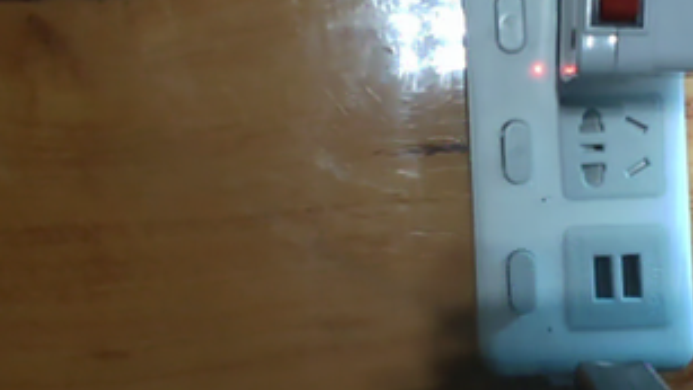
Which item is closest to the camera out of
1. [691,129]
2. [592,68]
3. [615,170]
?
[592,68]

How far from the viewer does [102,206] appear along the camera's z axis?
0.373 m

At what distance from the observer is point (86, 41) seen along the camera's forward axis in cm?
37.1

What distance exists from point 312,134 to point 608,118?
10.5 cm

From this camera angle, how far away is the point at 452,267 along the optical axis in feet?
1.182

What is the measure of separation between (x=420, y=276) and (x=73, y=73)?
0.143 meters

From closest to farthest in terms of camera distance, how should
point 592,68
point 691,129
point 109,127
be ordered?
point 592,68 → point 691,129 → point 109,127

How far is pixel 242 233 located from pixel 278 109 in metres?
0.046

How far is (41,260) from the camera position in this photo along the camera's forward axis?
1.233 feet

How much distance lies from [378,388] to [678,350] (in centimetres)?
10.6

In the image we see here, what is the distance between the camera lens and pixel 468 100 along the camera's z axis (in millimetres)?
330

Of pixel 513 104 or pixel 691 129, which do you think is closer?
pixel 513 104

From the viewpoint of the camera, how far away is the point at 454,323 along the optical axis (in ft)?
1.184

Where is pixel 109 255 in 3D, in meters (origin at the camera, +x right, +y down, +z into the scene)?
(-0.083, 0.021, 0.373)

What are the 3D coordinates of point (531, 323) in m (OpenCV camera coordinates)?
(0.060, 0.042, 0.327)

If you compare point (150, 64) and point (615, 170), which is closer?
point (615, 170)

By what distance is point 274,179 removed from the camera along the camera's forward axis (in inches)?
14.40

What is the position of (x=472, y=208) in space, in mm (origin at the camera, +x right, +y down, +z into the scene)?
(41, 5, 332)

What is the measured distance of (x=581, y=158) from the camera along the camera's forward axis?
12.73 inches

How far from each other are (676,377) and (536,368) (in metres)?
0.060

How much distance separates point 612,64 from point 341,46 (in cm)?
12.3

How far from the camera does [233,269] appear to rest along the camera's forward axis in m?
0.369
